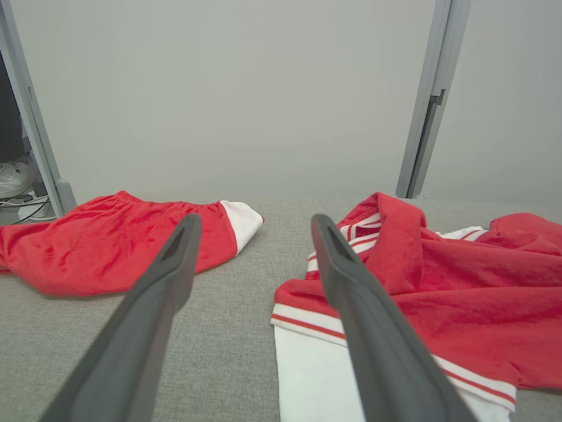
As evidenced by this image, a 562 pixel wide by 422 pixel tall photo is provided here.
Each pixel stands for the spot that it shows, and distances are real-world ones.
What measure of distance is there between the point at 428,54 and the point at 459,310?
1.917 feet

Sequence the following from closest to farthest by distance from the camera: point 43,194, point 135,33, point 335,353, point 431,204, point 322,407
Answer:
point 322,407, point 335,353, point 431,204, point 135,33, point 43,194

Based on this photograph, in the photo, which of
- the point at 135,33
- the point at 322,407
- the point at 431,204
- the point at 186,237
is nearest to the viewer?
the point at 186,237

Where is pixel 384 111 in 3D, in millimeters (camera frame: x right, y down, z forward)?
(238, -230, 665)

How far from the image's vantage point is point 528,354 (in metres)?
0.209

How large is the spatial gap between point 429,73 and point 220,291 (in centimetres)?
64.1

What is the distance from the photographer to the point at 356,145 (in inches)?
27.80

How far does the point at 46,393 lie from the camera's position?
0.186m

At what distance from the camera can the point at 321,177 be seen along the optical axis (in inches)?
29.64

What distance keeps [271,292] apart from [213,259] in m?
0.072

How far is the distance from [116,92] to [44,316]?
620 millimetres

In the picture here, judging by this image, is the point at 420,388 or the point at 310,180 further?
the point at 310,180

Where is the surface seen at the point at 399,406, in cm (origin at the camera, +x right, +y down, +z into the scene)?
(2.1, 3.5, 5.2)

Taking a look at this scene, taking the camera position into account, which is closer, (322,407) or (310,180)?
(322,407)

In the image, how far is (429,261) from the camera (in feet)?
0.843

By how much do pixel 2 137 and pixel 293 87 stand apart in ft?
4.171

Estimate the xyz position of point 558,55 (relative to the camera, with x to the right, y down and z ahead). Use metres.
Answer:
(0.579, -0.323, 0.588)

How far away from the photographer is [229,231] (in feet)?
1.046

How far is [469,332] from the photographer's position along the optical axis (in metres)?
0.226

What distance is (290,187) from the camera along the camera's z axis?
76.3 cm

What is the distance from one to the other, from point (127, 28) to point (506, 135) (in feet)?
2.959

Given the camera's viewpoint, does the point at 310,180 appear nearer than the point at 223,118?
No

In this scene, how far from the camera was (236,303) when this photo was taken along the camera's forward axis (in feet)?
0.836
